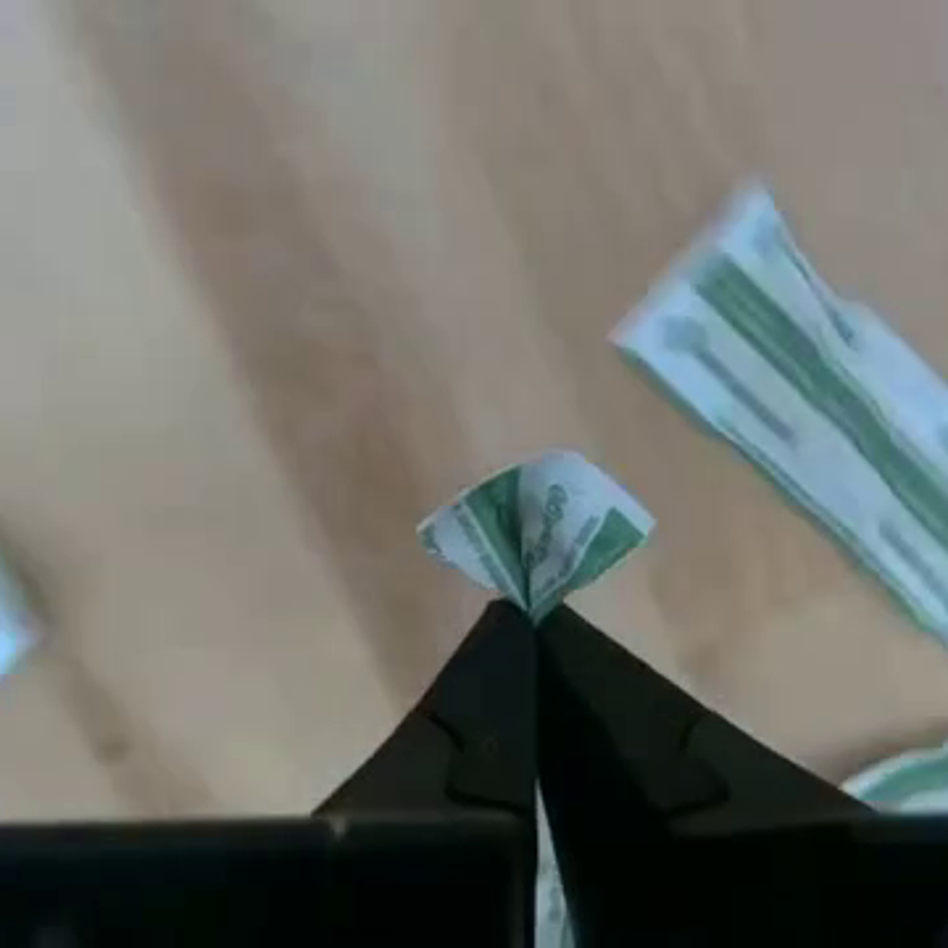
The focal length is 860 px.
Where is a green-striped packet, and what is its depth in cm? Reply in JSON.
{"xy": [780, 364], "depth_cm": 13.8}
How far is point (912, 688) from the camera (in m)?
0.15
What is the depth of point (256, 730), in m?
0.14
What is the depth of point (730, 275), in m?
0.13
